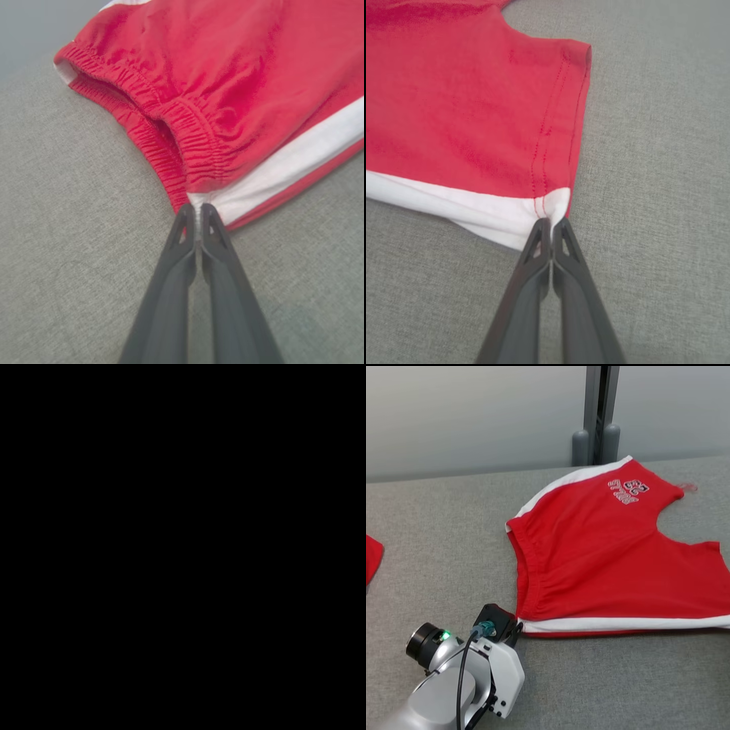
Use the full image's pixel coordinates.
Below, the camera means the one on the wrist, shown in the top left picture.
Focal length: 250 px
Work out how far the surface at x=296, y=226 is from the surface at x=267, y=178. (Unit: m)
0.032
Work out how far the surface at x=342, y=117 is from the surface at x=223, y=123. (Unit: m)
0.063
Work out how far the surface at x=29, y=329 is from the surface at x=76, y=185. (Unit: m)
0.081
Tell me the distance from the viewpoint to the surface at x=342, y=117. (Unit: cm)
12.4
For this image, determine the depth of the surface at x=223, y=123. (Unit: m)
0.130
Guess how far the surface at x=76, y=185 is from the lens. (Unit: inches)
6.3
